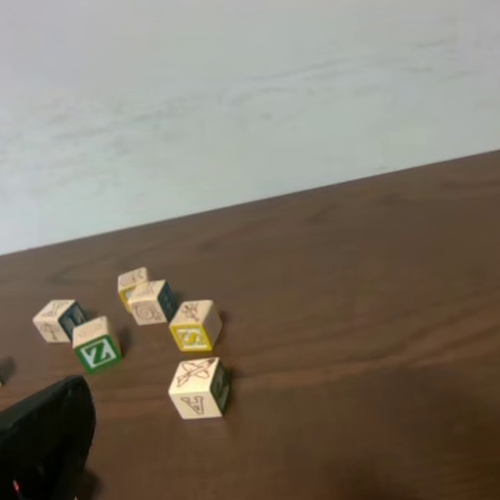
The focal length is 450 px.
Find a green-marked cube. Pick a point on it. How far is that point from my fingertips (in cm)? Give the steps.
Where the fingertips would meet: pixel (306, 413), depth ~ 9.5 cm
Green-marked cube: pixel (96, 347), depth ~ 37.1 cm
Ahead = object depth - fingertip depth = 37.1 - 9.5 = 27.6 cm
Right of the fingertips ~ -17.4 cm
Down from the fingertips ~ 4.8 cm
Straight-line distance = sqrt(ahead**2 + right**2 + down**2) = sqrt(27.6**2 + (-17.4)**2 + 4.8**2) = 33.0 cm
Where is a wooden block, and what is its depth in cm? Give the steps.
Position in the image: (195, 325)
Edge pixels: (170, 325), (221, 325)
Apparent size = 221 - 170 = 51 px
Actual size ~ 4.2 cm
Depth = focal length * actual size / apparent size = 450 * 4.2 / 51 = 37.1 cm
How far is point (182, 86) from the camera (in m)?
0.54
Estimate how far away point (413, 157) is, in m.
0.59
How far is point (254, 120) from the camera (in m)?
0.56
